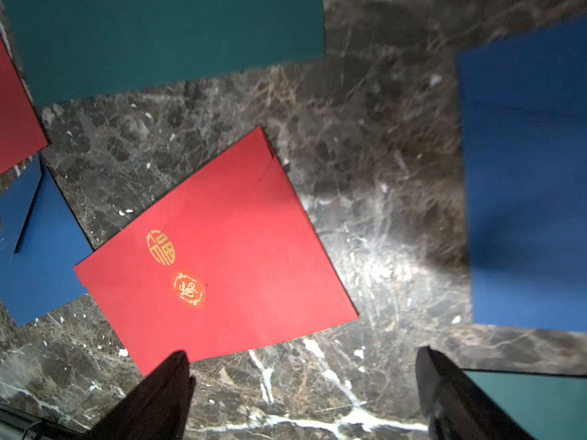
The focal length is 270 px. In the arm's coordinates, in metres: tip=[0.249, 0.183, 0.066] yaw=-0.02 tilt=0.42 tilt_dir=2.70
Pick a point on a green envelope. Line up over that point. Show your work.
Green envelope: pixel (116, 27)
Going straight down, the gripper lands at: (344, 278)
Gap right in the picture ≈ -0.135 m
Gap up in the picture ≈ 0.122 m
Picture right, in the arm's axes = (cos(yaw), sin(yaw)) = (cos(-0.02), sin(-0.02)) = (1.000, -0.020)
Picture up, in the arm's axes = (-sin(yaw), cos(yaw)) = (0.020, 1.000)
Move = gap right · picture right + gap up · picture up = -0.135 · (1.000, -0.020) + 0.122 · (0.020, 1.000) = (-0.133, 0.125) m
New position = tip + move = (0.249, 0.183) + (-0.133, 0.125) = (0.116, 0.308) m
Length of the move = √((-0.133)² + 0.125²) = 0.183 m
Lined up to begin with (within 0.02 m)? 0.183 ≥ 0.02, so no
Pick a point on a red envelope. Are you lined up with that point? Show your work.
Red envelope: pixel (215, 278)
Going straight down, the gripper lands at: (344, 278)
Gap right in the picture ≈ -0.087 m
Gap up in the picture ≈ -0.019 m
Picture right, in the arm's axes = (cos(yaw), sin(yaw)) = (cos(-0.02), sin(-0.02)) = (1.000, -0.020)
Picture up, in the arm's axes = (-sin(yaw), cos(yaw)) = (0.020, 1.000)
Move = gap right · picture right + gap up · picture up = -0.087 · (1.000, -0.020) + (-0.019) · (0.020, 1.000) = (-0.087, -0.017) m
New position = tip + move = (0.249, 0.183) + (-0.087, -0.017) = (0.162, 0.166) m
Length of the move = √((-0.087)² + (-0.017)²) = 0.089 m
Lined up (within 0.02 m)? 0.089 ≥ 0.02, so no
